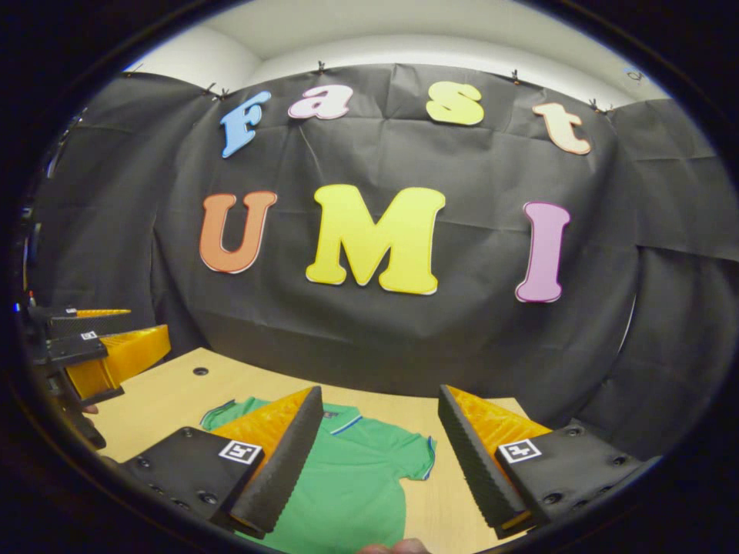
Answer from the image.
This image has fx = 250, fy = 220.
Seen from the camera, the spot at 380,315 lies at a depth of 0.630m.
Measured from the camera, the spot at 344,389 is 0.663m away.
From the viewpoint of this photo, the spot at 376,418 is 0.530m away.
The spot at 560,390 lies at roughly 0.544m from the camera.
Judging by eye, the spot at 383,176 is 0.655m from the camera.
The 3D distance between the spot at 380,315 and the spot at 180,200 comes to 0.896m.
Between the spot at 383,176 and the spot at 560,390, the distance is 0.949m.
